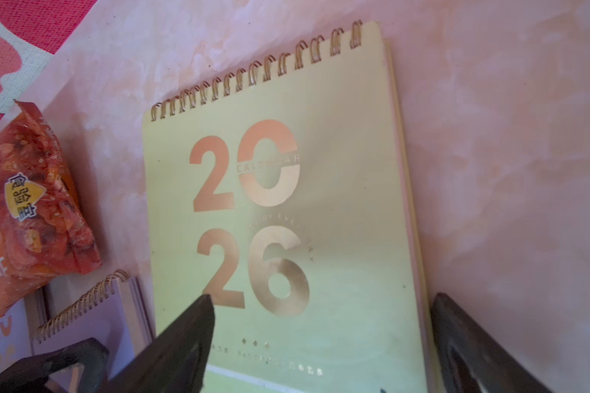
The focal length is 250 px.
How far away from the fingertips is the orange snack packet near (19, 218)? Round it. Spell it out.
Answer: nine inches
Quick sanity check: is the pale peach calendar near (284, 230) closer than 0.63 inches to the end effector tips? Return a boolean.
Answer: false
